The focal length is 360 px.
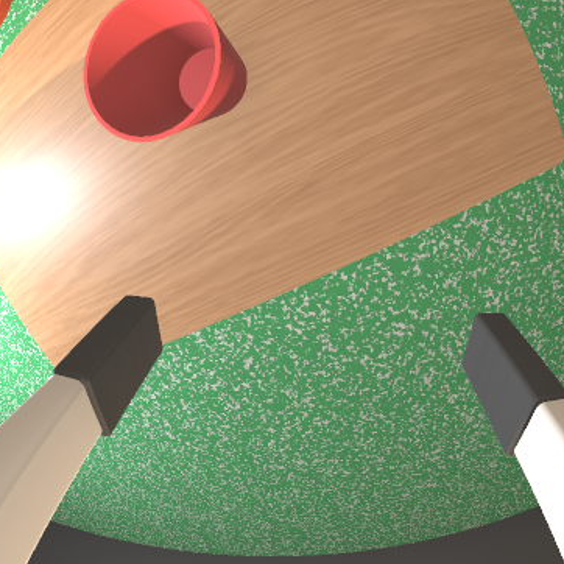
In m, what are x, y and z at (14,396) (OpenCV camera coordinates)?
(-0.481, 0.216, 0.504)

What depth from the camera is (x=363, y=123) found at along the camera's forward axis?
0.841ft

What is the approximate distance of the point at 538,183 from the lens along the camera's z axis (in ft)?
0.825

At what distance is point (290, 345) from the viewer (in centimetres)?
35.5

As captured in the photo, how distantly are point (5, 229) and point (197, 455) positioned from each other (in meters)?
0.390

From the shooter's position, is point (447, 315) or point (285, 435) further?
point (285, 435)

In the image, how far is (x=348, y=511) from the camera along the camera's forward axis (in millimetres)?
490

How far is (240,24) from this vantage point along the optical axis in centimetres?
23.3

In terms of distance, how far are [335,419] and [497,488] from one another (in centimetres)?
33.4

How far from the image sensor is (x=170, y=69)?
23.8 cm

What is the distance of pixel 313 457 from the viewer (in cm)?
43.1

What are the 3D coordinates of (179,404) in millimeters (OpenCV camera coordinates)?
(-128, 153, 419)

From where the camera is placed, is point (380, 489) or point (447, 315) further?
point (380, 489)

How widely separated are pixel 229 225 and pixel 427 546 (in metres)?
0.671

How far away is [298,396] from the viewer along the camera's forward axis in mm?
385

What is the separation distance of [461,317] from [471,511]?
430 millimetres
